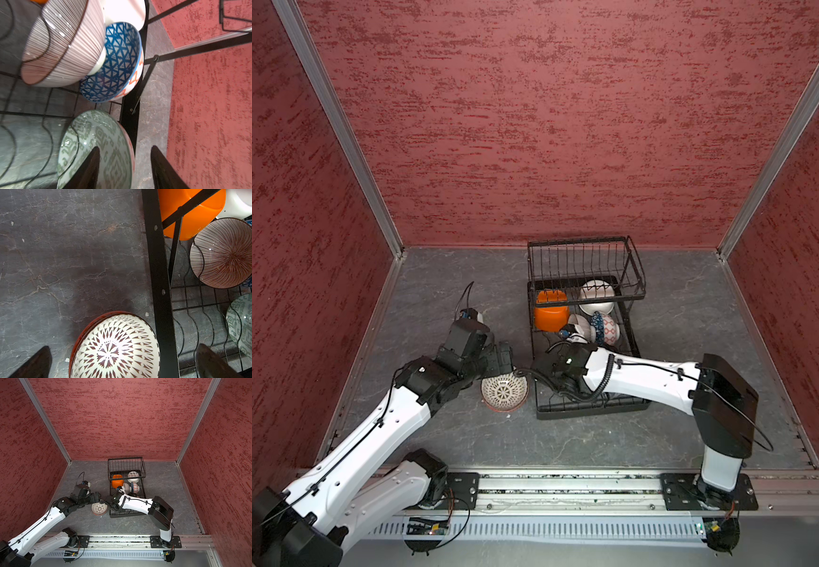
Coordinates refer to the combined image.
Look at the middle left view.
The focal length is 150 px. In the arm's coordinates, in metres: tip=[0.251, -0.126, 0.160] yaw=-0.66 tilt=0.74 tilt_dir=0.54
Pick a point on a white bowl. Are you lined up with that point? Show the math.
White bowl: at (241, 196)
Going straight down, the gripper lands at: (99, 327)
Error right in the image ≈ 0.259 m
Error up in the image ≈ 0.215 m
Image right, in the arm's axes = (cos(yaw), sin(yaw)) = (cos(-0.66), sin(-0.66)) = (0.790, -0.613)
Image up, in the arm's axes = (-sin(yaw), cos(yaw)) = (0.613, 0.790)
Move = error right * image right + error up * image up = 0.259 * (0.790, -0.613) + 0.215 * (0.613, 0.790) = (0.336, 0.011) m
New position = tip + move = (0.251, -0.126) + (0.336, 0.011) = (0.587, -0.115) m
Distance to move = sqrt(0.336^2 + 0.011^2) = 0.336 m
Lined up (within 0.02 m)? 0.336 >= 0.02, so no
